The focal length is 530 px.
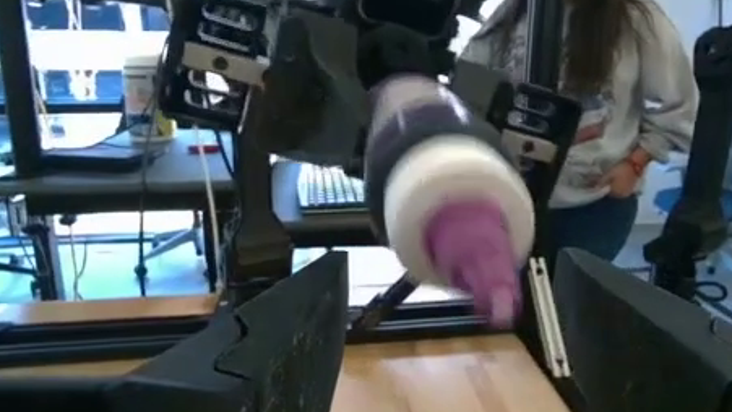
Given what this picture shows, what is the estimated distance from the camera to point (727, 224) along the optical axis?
2.366 ft

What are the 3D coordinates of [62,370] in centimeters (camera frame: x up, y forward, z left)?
(-19.8, 66.2, 36.4)

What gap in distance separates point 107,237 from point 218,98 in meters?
3.300

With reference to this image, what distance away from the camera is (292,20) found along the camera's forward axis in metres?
0.203

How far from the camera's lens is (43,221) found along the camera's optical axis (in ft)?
3.444

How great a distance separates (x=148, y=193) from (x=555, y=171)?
2.791 ft

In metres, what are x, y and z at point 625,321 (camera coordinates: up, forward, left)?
(-0.018, 0.080, -0.040)

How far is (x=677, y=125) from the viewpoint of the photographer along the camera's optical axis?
1.168 m

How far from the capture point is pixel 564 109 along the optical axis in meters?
0.247

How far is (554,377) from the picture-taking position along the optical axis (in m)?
0.632

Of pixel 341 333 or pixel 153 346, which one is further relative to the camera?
pixel 153 346

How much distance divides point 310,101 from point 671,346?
0.166 m

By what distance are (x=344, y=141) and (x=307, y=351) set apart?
10.3 cm

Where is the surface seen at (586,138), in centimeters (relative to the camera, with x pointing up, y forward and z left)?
(15.8, 119.4, -51.9)

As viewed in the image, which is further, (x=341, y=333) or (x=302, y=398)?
(x=341, y=333)

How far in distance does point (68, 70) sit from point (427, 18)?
3.521m

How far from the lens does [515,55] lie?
46.00 inches

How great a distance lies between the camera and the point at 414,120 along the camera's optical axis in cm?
11.7

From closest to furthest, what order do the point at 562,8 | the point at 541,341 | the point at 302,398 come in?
the point at 302,398
the point at 562,8
the point at 541,341

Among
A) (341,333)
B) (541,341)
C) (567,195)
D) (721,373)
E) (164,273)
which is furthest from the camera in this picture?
(164,273)

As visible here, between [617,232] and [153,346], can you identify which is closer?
[153,346]

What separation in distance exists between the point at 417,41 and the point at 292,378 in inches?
7.83

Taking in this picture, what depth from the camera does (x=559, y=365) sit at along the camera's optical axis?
0.641m
